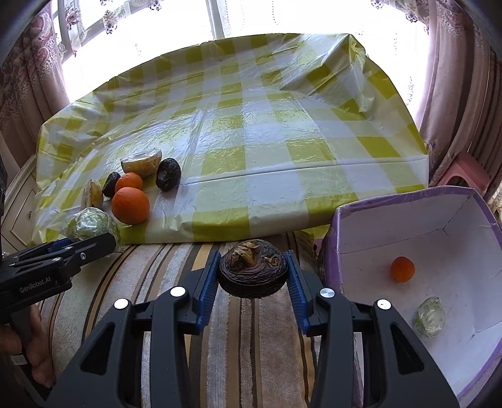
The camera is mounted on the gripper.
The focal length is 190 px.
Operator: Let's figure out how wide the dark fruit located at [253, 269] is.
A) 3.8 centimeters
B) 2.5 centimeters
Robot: A
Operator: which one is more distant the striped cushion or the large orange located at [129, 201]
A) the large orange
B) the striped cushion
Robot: A
